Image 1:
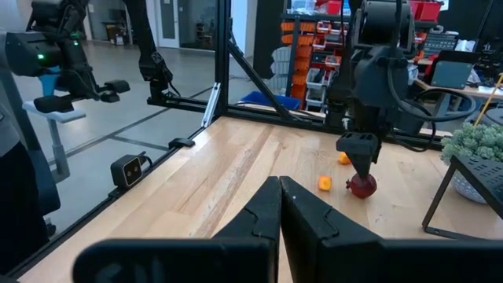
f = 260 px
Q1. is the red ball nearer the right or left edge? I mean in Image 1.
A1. right

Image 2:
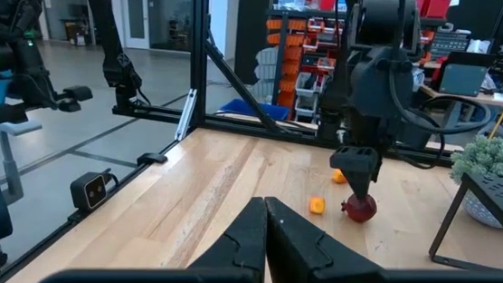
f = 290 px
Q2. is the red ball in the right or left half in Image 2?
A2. right

